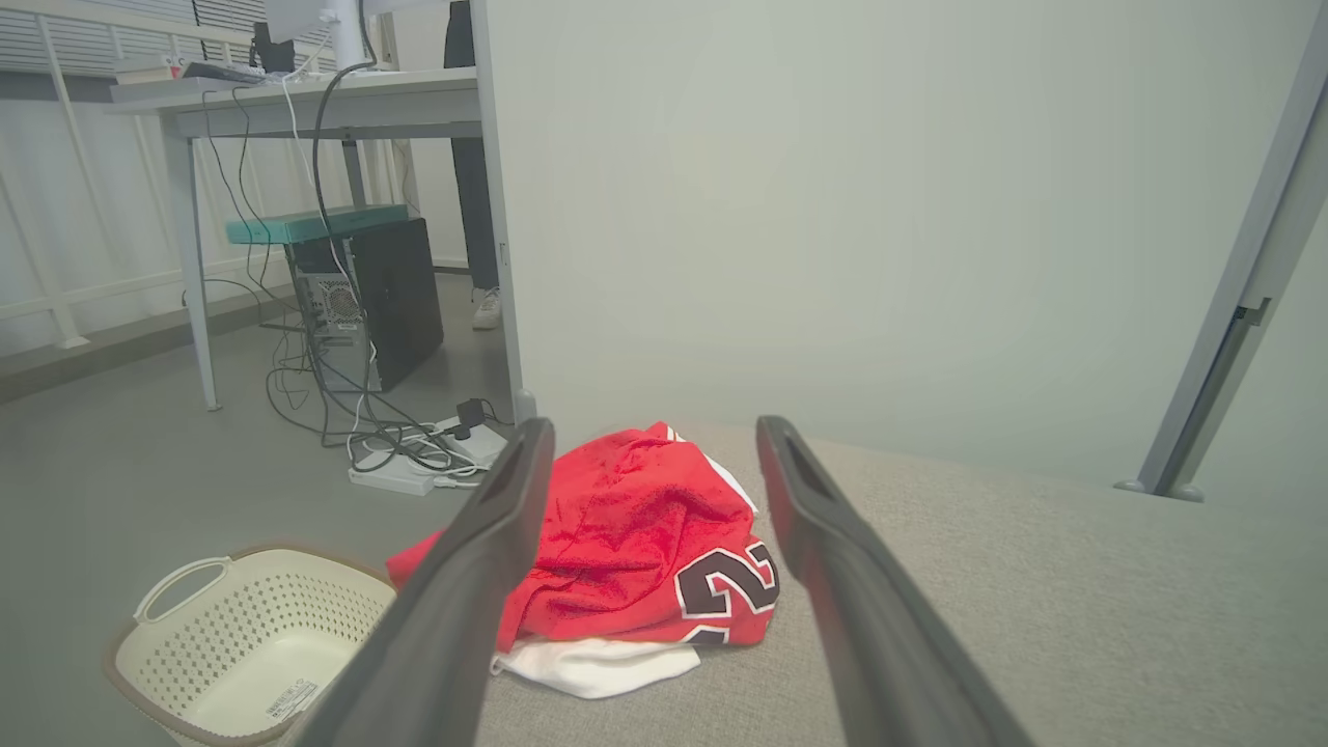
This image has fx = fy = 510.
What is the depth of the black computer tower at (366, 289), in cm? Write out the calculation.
Real span ~ 48.8 cm
Edges: (355, 234), (387, 390)
Span in pixels = sqrt((387 - 355)**2 + (390 - 234)**2) = 159 px
Distance = focal length * real span / span in pixels = 510 * 48.8 / 159 = 156.5 cm
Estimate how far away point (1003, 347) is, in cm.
68.0
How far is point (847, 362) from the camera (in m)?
0.76
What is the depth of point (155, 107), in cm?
105.4
